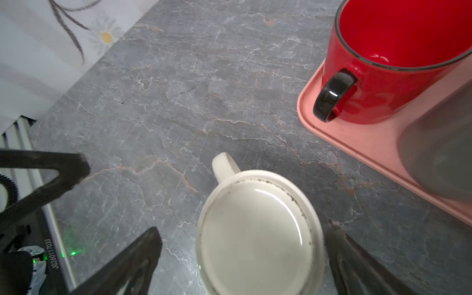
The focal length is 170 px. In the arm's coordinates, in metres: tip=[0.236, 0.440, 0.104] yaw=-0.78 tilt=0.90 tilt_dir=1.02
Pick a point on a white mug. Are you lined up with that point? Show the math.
White mug: pixel (257, 234)
Going straight down, the gripper lands at: (245, 234)
Offset right in the image ≈ 0.008 m
Offset up in the image ≈ 0.000 m
Image right, in the arm's axes = (cos(yaw), sin(yaw)) = (cos(-0.78), sin(-0.78)) = (0.711, -0.703)
Image up, in the arm's axes = (-sin(yaw), cos(yaw)) = (0.703, 0.711)
Move = offset right × image right + offset up × image up = 0.008 × (0.711, -0.703) + 0.000 × (0.703, 0.711) = (0.006, -0.006) m
Target = tip + move = (0.236, 0.440) + (0.006, -0.006) = (0.242, 0.434) m
Distance to move = √(0.006² + (-0.006)²) = 0.008 m
Lined up (within 0.02 m)? 0.008 < 0.02, so yes
